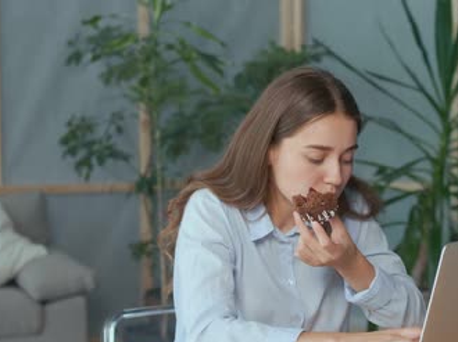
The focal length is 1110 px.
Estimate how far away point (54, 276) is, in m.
4.95
